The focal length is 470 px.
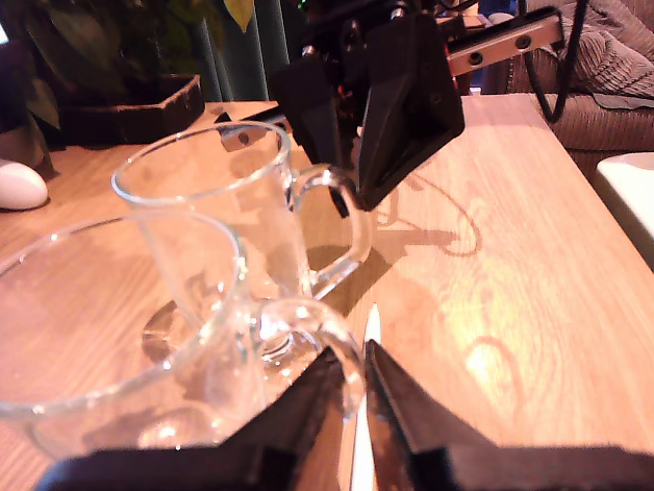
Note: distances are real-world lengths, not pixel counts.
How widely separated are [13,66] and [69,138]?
0.549ft

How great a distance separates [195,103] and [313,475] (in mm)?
544

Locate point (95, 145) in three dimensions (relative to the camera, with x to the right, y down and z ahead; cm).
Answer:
(-25.0, -10.8, 52.2)

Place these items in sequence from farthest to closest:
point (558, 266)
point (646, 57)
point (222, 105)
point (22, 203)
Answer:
point (646, 57) > point (222, 105) > point (22, 203) > point (558, 266)

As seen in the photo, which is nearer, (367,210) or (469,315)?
(367,210)

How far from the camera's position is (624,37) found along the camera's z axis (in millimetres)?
2351

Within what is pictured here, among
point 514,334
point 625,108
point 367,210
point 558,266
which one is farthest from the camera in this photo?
point 625,108

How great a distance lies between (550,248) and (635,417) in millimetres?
128

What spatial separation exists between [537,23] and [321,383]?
184mm

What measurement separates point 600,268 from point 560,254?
2.3cm

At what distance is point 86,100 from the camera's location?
19.75 inches

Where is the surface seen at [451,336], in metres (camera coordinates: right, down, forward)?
(0.065, 0.047, 0.243)

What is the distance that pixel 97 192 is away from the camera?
1.383 feet

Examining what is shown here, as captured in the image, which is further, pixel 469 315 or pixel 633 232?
pixel 633 232

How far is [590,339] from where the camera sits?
23.4 centimetres

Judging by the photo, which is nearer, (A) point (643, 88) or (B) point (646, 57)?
(A) point (643, 88)

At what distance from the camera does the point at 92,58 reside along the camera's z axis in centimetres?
44.0

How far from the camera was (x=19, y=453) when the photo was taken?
20.3cm

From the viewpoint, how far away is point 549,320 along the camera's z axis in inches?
9.74

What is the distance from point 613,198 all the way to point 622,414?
0.748ft

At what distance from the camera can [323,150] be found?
0.194 metres

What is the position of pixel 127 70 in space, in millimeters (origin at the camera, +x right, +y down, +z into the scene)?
(-221, -195, 538)

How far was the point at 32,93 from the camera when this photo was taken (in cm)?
44.6
